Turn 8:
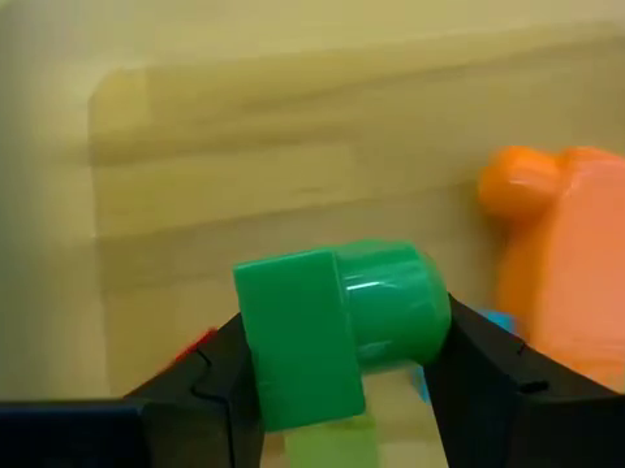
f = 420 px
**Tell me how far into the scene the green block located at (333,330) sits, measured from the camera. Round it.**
~0.08 m

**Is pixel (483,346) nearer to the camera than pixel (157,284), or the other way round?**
pixel (483,346)

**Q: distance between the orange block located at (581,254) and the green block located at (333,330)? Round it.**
~0.11 m

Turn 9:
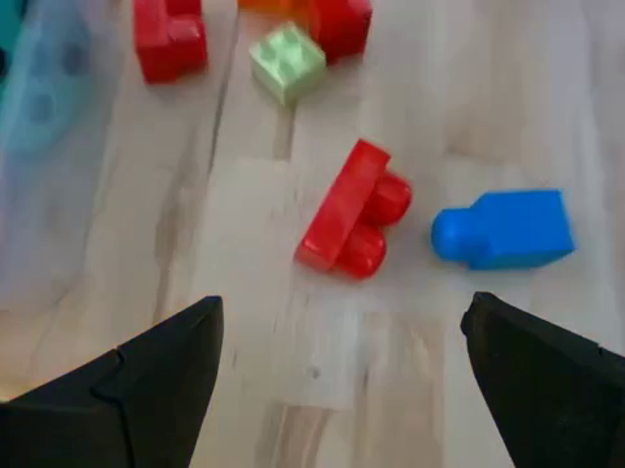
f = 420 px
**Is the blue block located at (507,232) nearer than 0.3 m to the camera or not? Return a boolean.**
true

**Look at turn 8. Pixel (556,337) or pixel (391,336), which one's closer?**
pixel (391,336)

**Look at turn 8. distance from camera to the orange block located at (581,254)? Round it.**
~0.14 m

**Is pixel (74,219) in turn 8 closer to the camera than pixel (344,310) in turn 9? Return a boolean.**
true

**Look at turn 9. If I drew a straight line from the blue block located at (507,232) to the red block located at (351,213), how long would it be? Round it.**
~0.07 m

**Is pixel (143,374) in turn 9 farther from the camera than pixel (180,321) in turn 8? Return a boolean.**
false

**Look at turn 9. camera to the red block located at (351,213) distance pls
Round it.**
~0.20 m

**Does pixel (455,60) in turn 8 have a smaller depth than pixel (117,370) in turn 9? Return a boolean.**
false

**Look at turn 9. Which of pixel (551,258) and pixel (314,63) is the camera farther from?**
pixel (314,63)

